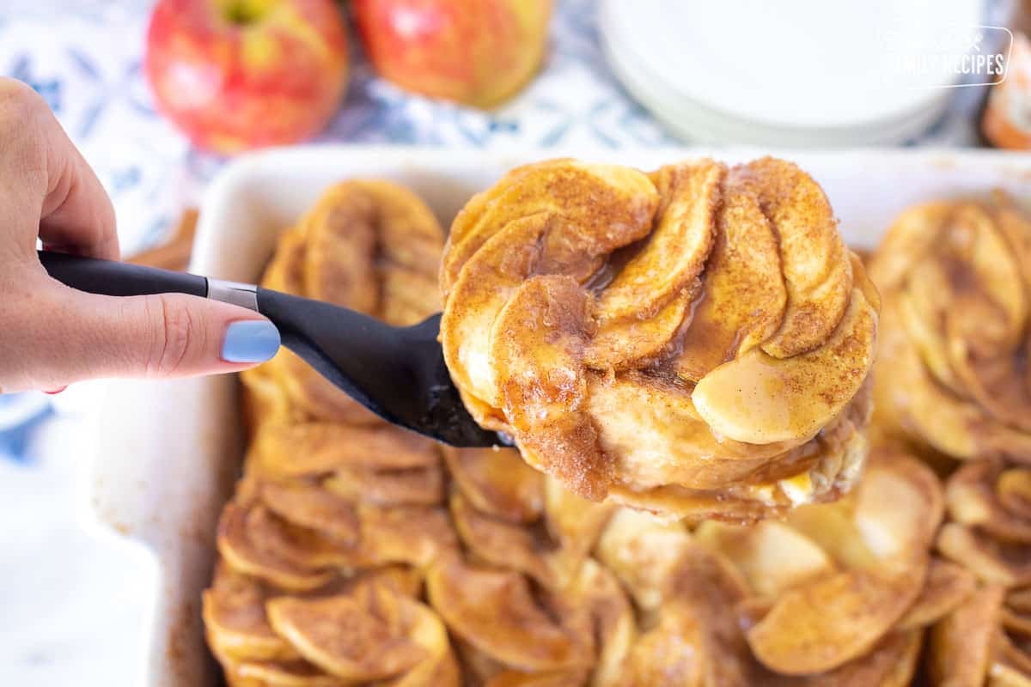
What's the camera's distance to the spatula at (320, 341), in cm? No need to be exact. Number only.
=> 34
